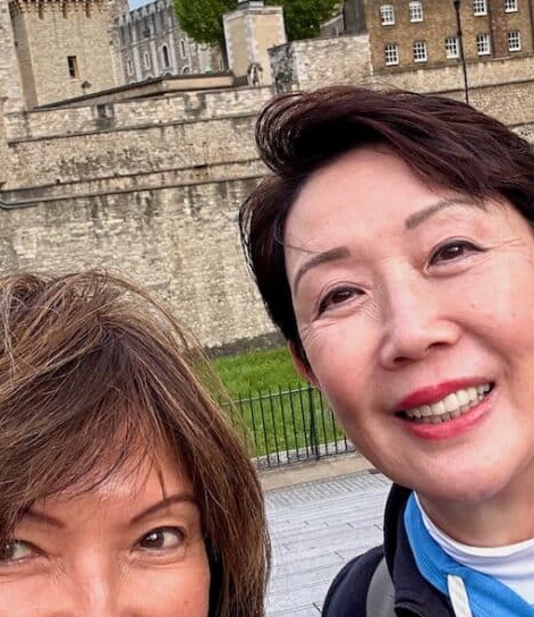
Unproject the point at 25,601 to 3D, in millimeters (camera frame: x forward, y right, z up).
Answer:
(1314, -314, -381)

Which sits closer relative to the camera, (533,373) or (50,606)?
(50,606)

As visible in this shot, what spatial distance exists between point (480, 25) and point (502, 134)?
1622 inches

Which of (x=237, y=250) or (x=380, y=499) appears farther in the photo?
(x=237, y=250)

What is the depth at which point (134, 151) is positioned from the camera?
96.2 feet

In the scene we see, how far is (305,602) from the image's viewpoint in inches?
209

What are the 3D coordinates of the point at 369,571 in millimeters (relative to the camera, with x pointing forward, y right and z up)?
(2084, 214, -549)

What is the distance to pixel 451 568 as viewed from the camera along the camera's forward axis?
173 centimetres

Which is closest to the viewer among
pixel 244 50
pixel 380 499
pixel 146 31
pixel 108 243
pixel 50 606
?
pixel 50 606

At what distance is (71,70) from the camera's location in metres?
43.3

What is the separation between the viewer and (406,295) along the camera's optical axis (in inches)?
62.2

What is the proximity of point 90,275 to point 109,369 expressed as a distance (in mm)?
190

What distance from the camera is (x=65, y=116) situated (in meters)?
30.2

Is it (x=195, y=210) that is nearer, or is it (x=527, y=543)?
(x=527, y=543)

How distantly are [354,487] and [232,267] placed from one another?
46.0 feet

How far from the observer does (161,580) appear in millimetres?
1401

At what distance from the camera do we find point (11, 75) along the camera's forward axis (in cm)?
3794

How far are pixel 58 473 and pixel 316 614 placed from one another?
161 inches

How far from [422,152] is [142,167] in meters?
28.3

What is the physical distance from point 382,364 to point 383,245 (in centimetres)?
20

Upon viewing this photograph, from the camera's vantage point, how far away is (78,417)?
1.37 metres

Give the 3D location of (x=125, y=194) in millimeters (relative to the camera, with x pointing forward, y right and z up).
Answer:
(21716, -3048, 2457)

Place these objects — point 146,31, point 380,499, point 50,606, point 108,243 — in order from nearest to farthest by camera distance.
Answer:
point 50,606
point 380,499
point 108,243
point 146,31
